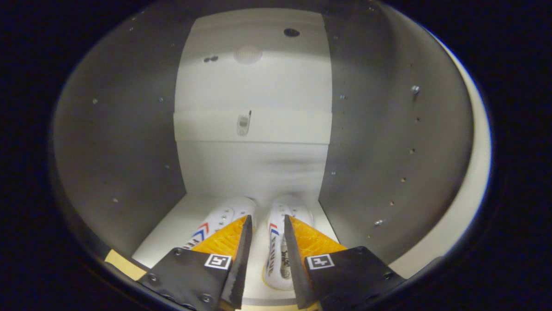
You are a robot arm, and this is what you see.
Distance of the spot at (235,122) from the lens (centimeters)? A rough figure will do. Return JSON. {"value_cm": 29}
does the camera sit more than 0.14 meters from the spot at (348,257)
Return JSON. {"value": false}
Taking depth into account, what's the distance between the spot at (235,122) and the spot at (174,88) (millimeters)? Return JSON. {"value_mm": 186}
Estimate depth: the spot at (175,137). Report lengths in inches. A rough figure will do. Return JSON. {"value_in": 12}
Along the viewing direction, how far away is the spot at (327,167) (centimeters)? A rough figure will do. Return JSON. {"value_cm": 31}
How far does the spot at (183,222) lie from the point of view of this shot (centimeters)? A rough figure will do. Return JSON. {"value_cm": 23}
